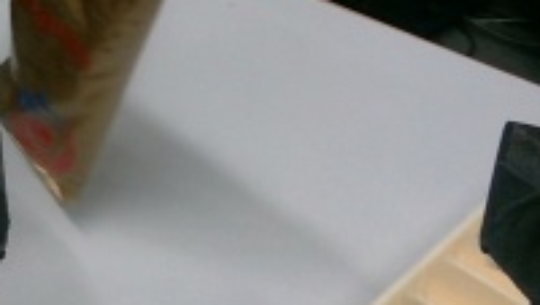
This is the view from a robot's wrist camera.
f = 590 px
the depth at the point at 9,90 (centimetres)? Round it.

33 centimetres

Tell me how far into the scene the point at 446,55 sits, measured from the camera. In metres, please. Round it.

0.57 metres

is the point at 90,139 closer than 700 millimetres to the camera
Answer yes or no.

Yes

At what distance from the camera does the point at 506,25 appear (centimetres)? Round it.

204 centimetres

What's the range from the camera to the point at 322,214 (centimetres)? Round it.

38 centimetres

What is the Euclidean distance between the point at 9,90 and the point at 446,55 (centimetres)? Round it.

40 centimetres

